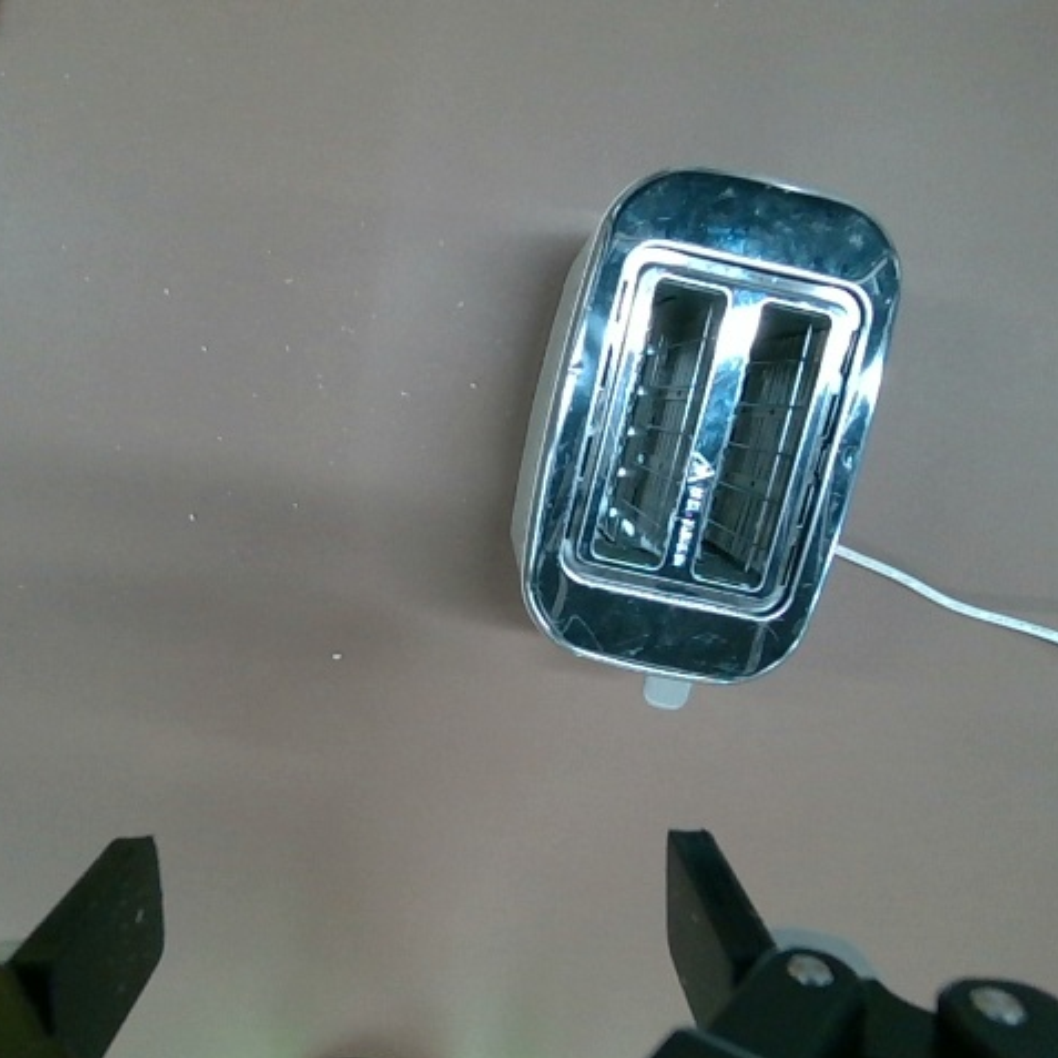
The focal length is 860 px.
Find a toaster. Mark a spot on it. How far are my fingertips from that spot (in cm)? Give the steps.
Where the fingertips would meet: pixel (414, 848), depth ≈ 16.4 cm
Toaster: pixel (719, 338), depth ≈ 40.9 cm
Ahead = object depth - fingertip depth = 40.9 - 16.4 = 24.5 cm
Right of the fingertips ≈ 12.9 cm
Down from the fingertips ≈ -15.4 cm
Straight-line distance = √(ahead² + right² + down²) = √(24.5² + 12.9² + (-15.4)²) = 31.7 cm
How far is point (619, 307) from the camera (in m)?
0.406
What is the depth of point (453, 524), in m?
0.606
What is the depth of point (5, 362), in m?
0.591
